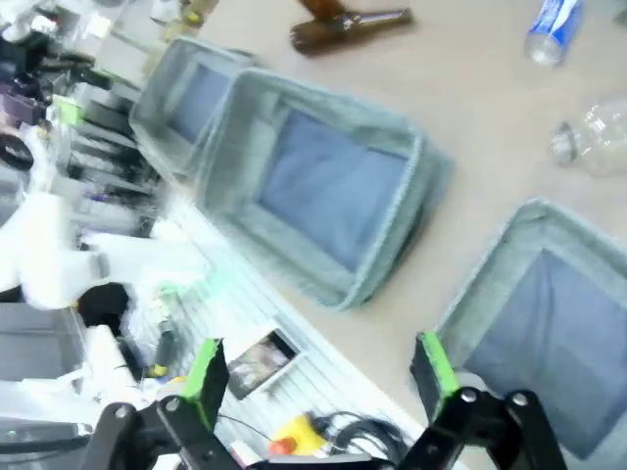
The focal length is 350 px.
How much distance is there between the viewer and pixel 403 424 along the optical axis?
519mm

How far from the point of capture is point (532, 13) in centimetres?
34.0

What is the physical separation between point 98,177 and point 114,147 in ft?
0.848

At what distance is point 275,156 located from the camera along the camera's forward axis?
1.768 feet

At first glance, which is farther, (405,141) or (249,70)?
(249,70)

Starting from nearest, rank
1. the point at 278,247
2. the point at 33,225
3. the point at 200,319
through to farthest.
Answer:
the point at 278,247, the point at 33,225, the point at 200,319

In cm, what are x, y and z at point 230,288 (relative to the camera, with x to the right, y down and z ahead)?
(-18.5, 10.4, 76.9)

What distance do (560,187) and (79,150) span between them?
2.340 metres

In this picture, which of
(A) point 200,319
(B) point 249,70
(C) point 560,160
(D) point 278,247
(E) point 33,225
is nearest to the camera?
(C) point 560,160

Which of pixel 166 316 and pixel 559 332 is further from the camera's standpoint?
pixel 166 316

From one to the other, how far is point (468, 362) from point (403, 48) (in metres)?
0.426

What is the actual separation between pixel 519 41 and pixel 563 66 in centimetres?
6.8

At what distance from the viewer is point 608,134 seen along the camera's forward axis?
0.288m

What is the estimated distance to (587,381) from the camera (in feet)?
0.890

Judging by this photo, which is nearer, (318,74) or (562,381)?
(562,381)

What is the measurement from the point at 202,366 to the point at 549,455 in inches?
4.90

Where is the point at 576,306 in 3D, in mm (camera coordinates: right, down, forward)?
(275, 68, 293)

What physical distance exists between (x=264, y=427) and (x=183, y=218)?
558 mm

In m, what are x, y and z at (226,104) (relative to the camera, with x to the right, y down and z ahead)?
(-0.122, -0.193, 0.461)

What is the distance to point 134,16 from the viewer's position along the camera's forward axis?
2819mm

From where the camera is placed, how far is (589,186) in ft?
0.987

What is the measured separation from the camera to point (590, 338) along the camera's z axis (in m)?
0.278

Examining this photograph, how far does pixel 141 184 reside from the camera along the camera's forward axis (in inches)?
83.42
